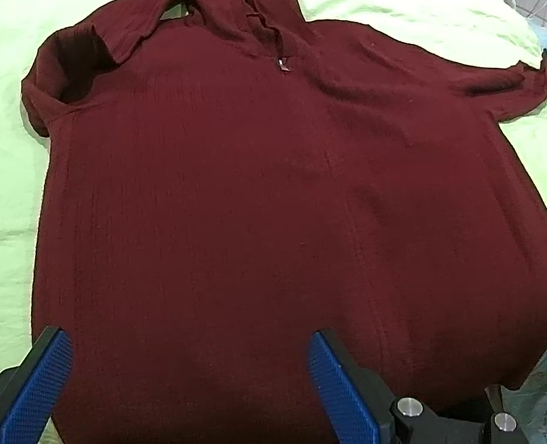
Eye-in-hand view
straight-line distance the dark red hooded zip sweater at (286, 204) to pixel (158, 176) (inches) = 4.0
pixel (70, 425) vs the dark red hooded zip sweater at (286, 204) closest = pixel (70, 425)
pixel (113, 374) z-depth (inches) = 7.3
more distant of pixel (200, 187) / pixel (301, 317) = pixel (200, 187)
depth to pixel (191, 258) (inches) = 9.5
